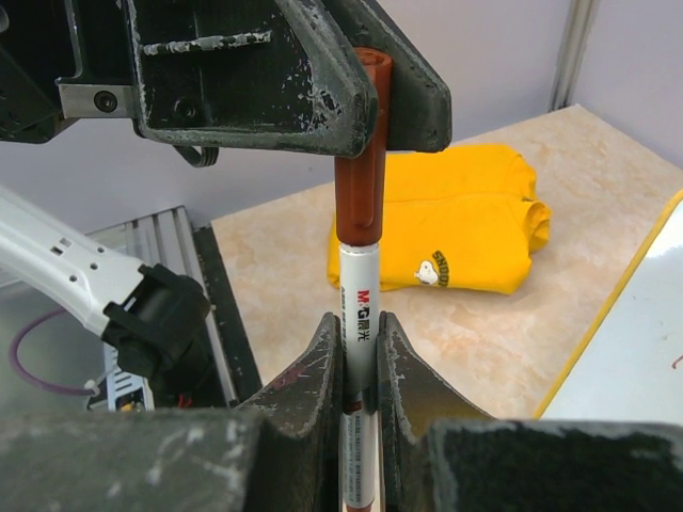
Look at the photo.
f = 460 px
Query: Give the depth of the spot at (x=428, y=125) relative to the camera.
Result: Roughly 0.09 meters.
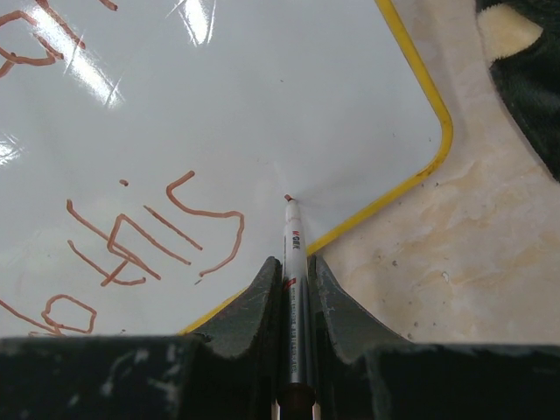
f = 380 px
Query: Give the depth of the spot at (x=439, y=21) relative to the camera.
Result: Roughly 0.27 meters.
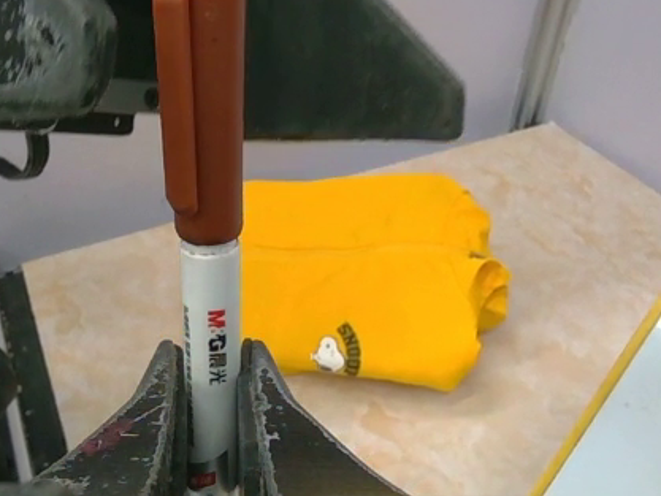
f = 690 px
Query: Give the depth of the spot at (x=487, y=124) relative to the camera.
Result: Roughly 0.98 meters.
